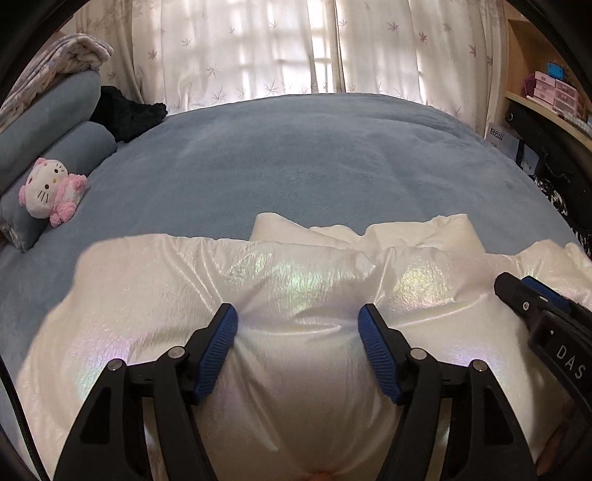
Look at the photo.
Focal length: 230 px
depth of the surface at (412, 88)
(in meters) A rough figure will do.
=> It's roughly 0.82m from the lens.
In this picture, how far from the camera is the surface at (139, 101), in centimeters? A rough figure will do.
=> About 83cm.
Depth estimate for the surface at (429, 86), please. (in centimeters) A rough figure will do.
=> I'd say 78cm.
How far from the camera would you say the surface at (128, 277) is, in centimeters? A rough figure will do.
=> Estimated at 15cm.
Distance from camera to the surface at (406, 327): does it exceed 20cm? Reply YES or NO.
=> NO
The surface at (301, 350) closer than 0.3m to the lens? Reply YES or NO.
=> YES
